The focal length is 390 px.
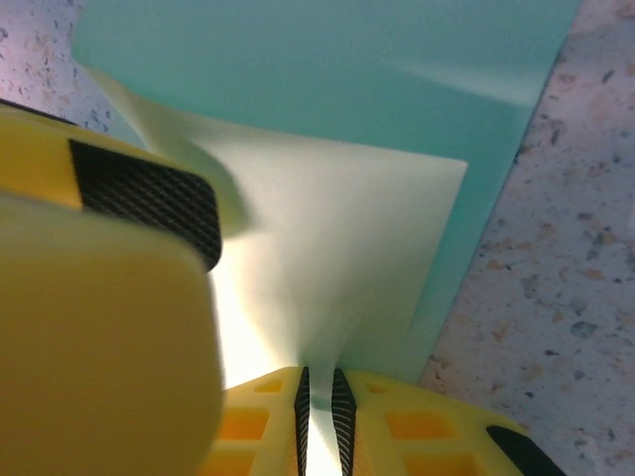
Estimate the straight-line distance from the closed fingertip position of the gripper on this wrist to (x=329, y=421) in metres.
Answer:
0.01

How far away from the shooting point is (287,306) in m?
0.09

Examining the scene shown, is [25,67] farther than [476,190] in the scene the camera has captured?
Yes

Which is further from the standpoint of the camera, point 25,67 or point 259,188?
point 25,67

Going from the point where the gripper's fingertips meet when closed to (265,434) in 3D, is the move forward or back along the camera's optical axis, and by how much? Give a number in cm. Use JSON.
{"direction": "back", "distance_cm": 3.3}

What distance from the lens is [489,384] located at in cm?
7.6

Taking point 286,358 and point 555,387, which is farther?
point 286,358

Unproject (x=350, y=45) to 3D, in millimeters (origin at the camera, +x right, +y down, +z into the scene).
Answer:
(6, -36, 70)

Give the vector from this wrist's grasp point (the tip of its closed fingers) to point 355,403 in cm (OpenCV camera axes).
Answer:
(0.5, -0.5, -2.3)

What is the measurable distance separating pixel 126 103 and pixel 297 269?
6.1 centimetres

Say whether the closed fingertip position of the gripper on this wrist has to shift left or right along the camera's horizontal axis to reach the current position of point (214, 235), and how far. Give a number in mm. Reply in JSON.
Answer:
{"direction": "left", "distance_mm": 18}

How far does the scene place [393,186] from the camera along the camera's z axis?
7.2 centimetres

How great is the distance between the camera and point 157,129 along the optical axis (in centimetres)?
9.5

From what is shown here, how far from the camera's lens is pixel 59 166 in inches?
2.15

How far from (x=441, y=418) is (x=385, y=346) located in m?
0.02

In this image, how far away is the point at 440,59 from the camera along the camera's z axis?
0.210 feet

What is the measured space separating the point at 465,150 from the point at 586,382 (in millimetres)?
46

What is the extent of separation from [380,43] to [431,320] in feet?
0.17

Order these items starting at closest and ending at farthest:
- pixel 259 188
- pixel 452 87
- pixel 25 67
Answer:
pixel 452 87
pixel 259 188
pixel 25 67

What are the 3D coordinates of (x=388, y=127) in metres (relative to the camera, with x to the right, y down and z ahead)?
(0.013, -0.021, 0.070)

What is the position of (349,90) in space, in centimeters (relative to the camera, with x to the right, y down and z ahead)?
(0.6, -2.8, 7.2)

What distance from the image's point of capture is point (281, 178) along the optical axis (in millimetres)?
82

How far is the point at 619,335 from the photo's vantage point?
0.209ft

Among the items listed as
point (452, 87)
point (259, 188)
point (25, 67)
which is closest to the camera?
point (452, 87)

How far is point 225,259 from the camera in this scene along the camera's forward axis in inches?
3.81

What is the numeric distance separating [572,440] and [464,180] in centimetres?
5.3

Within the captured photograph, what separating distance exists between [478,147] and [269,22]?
0.153 ft
